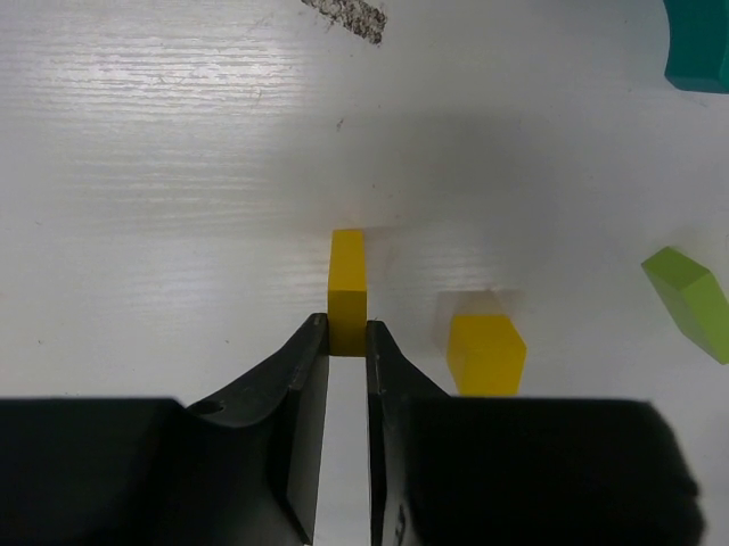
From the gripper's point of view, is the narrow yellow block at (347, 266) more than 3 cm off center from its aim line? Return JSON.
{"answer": false}
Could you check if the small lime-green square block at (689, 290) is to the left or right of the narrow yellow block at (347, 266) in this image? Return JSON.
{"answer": "right"}
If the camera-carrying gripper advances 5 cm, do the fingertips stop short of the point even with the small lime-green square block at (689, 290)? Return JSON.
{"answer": false}
